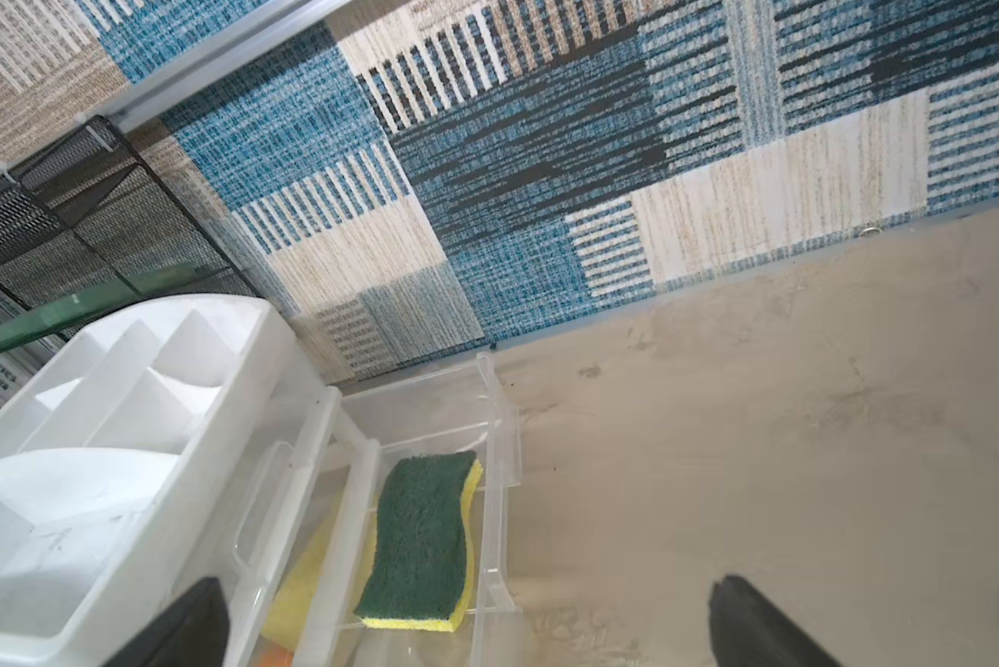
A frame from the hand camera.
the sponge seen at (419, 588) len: 11cm
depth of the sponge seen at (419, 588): 32cm
